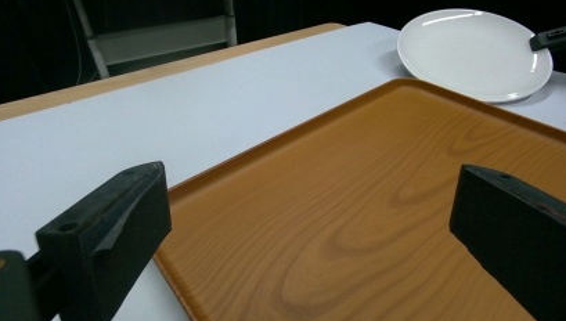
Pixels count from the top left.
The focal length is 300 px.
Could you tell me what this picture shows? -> A robot gripper's dark jaws are open above a brown wood-grain tray on a white table, with a white plate near the back.
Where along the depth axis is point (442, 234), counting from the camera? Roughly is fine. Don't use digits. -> Twenty-two centimetres.
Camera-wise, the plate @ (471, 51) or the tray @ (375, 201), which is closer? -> The tray.
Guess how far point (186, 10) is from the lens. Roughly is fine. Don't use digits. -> One hundred fifty-seven centimetres.
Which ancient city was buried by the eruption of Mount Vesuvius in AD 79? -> Pompeii was buried by the eruption, along with nearby towns such as Herculaneum.
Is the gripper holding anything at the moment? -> No, its jaws are open and there is nothing between them that it is gripping.
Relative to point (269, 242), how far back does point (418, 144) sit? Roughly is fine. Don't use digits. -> Nine centimetres.
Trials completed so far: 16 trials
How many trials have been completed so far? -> 16 trials
